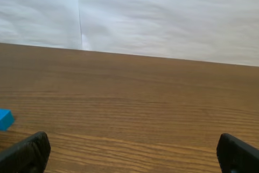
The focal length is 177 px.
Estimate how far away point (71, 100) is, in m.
0.396
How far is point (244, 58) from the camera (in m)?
0.604
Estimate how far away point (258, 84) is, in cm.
51.2
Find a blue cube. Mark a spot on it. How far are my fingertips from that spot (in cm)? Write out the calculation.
Where the fingertips would meet: at (132, 142), depth: about 9.9 cm
Blue cube: at (0, 119), depth: about 29.9 cm
Forward = object depth - fingertip depth = 29.9 - 9.9 = 20.0 cm
Right of the fingertips: about -22.6 cm
Down from the fingertips: about 2.3 cm
Straight-line distance = sqrt(forward^2 + right^2 + down^2) = sqrt(20.0^2 + (-22.6)^2 + 2.3^2) = 30.3 cm
